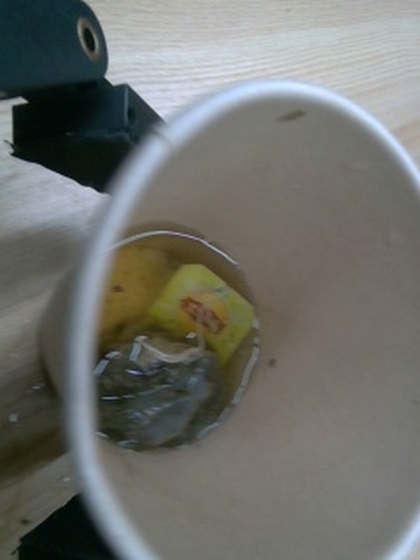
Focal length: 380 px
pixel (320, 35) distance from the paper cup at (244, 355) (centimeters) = 17.4
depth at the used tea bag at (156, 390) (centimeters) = 9.1
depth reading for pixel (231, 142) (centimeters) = 6.4
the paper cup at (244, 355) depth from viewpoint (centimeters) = 10.8
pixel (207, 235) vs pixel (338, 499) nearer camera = pixel (338, 499)
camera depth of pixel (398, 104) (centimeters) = 23.0
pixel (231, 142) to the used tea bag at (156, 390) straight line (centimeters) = 5.9
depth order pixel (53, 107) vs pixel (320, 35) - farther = pixel (320, 35)
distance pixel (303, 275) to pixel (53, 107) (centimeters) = 6.5
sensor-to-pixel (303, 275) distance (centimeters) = 9.6
